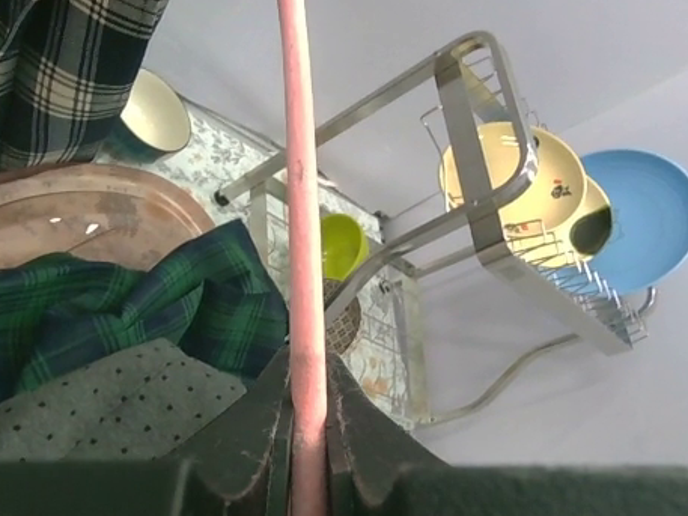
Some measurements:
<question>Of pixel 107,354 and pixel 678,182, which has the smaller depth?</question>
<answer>pixel 107,354</answer>
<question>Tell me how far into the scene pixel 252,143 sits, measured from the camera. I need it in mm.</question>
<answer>approx. 940 millimetres</answer>
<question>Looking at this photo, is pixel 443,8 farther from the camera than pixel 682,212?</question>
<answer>yes</answer>
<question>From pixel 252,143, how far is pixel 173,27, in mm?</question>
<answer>approx. 215 millimetres</answer>
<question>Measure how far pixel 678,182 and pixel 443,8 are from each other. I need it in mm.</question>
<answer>approx. 371 millimetres</answer>
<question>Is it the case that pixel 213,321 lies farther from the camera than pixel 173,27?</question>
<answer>no</answer>
